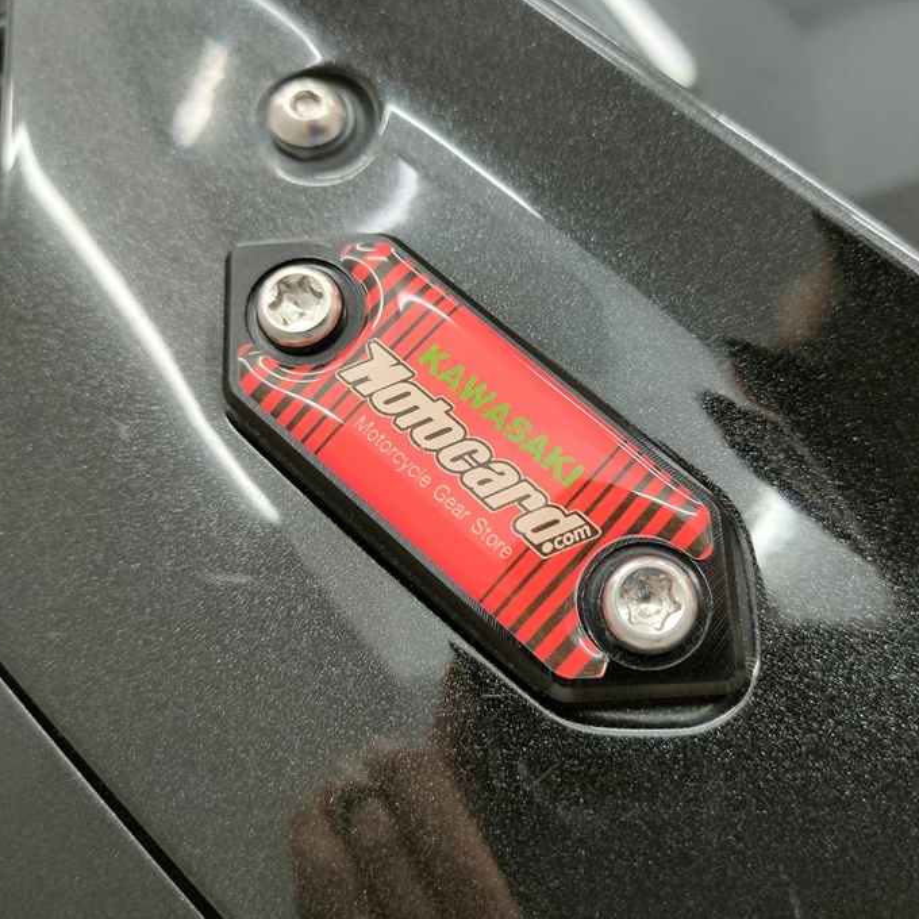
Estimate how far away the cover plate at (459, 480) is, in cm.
13.8
